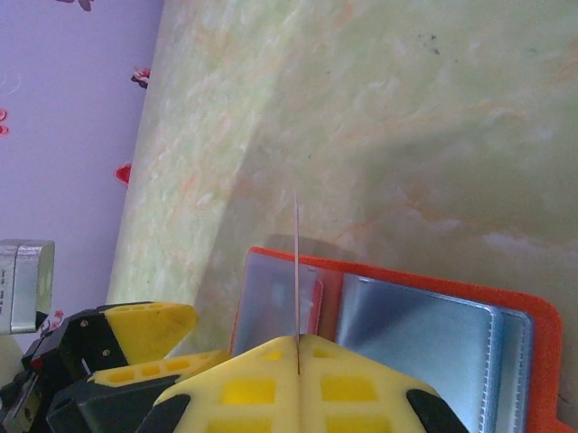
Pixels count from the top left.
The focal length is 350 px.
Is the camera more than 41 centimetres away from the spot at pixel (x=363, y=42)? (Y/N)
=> N
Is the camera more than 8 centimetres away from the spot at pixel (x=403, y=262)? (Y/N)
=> Y
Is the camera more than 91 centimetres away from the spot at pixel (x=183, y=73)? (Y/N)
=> N
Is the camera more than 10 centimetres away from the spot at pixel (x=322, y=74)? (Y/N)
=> Y
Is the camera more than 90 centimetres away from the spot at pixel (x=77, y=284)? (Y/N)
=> N
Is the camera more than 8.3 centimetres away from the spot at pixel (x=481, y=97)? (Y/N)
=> Y
